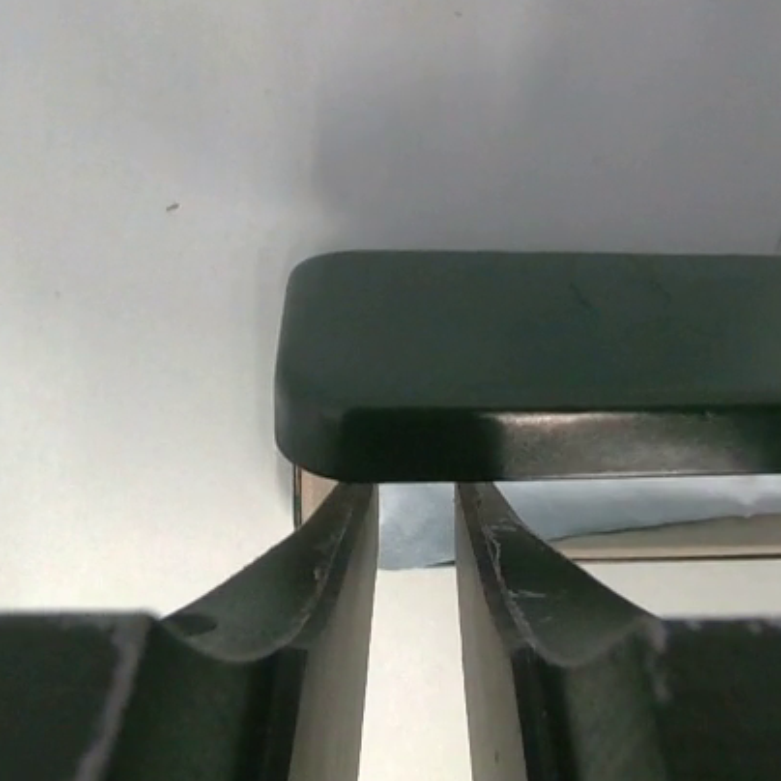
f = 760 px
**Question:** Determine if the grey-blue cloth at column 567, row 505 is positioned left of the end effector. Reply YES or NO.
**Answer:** NO.

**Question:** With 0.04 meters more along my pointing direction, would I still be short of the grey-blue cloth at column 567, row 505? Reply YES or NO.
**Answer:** NO.

